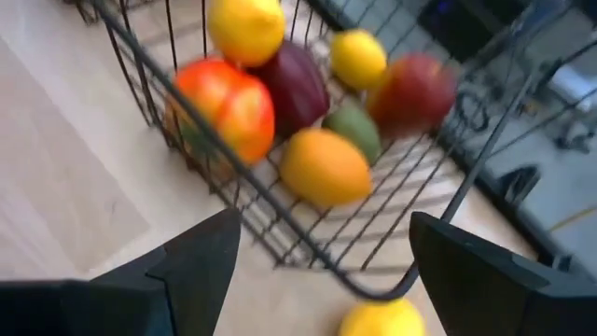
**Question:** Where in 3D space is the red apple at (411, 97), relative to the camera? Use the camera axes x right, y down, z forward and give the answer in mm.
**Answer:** (101, -66, 274)

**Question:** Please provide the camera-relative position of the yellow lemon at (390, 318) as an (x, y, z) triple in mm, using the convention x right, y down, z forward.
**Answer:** (61, 101, 205)

